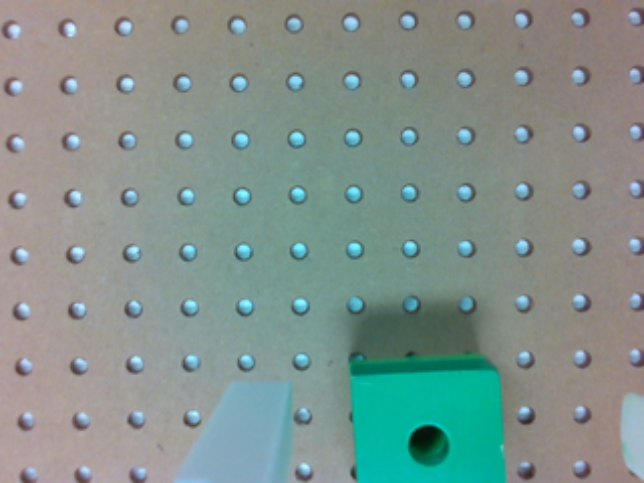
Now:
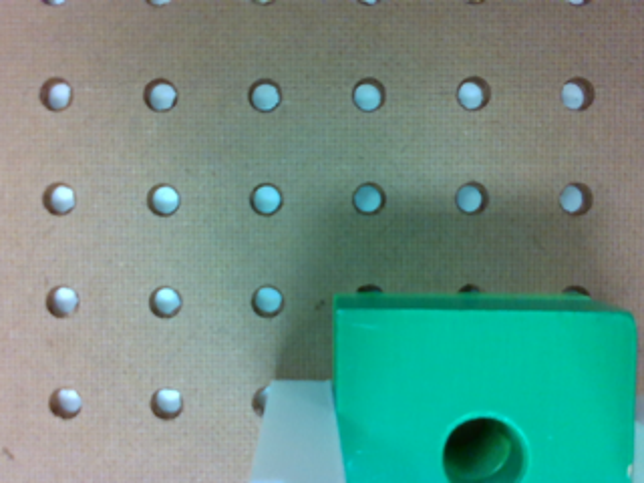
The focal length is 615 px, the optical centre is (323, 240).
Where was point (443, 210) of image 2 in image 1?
[396, 311]
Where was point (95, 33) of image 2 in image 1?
[209, 220]
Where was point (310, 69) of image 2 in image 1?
[323, 237]
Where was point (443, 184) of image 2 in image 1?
[396, 297]
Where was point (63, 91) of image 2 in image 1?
[191, 249]
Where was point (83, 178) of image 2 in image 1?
[202, 296]
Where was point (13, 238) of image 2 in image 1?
[164, 329]
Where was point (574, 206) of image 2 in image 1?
[468, 307]
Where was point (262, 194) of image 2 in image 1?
[298, 302]
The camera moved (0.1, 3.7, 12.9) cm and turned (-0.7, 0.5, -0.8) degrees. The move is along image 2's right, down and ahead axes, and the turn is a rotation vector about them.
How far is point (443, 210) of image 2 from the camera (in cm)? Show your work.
Match in image 1: (396, 311)
Lens distortion: small
Without the rotation = (396, 311) rotated by (0.7, -0.5, 0.8) degrees = (390, 304)
Parallax in y = 304 - 210 = 94 px
Pixels from centre = 304 - 240 = 64 px
Depth = (focal length * move down - pixels from centre * move ahead) / parallax = (615 * 3.7 - 64 * 12.9) / 94 = (2275.5 - 825.6) / 94 = 1449.9 / 94 = 15.4 cm
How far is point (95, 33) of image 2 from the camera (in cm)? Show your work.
Match in image 1: (209, 220)
Lens distortion: small
Without the rotation = (209, 220) rotated by (0.7, -0.5, 0.8) degrees = (204, 211)
Parallax in y = 211 - 33 = 178 px
Pixels from centre = 211 - 240 = -29 px
Depth = (focal length * move down - pixels from centre * move ahead) / parallax = (615 * 3.7 - (-29) * 12.9) / 178 = (2275.5 - (-374.1)) / 178 = 2649.6 / 178 = 14.9 cm
